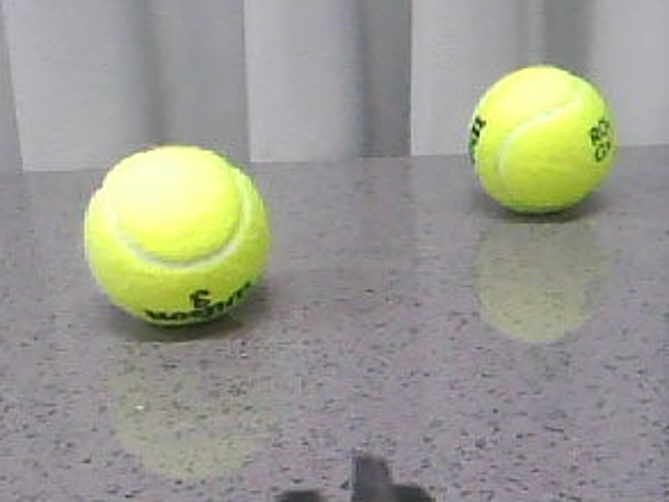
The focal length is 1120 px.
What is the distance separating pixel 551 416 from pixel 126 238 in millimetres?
157

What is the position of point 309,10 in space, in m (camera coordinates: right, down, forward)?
(-0.014, -0.133, 0.628)

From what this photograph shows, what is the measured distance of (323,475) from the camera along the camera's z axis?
311 millimetres

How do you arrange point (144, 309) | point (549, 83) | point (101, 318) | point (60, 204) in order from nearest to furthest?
point (144, 309) → point (101, 318) → point (549, 83) → point (60, 204)

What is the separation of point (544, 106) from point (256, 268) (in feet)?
0.537

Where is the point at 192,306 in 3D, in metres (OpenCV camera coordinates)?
(-0.051, 0.020, 0.400)

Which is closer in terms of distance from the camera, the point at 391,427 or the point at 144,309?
the point at 391,427

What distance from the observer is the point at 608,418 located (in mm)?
334

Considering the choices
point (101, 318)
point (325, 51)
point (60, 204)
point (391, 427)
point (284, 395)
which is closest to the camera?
point (391, 427)

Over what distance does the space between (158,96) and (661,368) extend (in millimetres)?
386

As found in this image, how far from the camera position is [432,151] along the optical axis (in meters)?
0.650

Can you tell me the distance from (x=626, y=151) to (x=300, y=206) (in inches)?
7.65

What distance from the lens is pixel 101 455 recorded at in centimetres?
33.0

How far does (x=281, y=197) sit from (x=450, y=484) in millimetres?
294

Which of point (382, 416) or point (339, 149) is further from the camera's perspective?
point (339, 149)

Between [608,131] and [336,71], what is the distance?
188 mm

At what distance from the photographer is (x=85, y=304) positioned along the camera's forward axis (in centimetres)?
44.7

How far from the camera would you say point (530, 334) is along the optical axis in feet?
1.294

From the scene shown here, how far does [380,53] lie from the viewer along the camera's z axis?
2.163ft

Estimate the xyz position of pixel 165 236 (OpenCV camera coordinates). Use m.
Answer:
(-0.058, -0.005, 0.386)

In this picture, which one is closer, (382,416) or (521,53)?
(382,416)

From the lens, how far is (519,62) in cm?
64.7

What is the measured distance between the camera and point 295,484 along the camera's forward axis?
12.13 inches
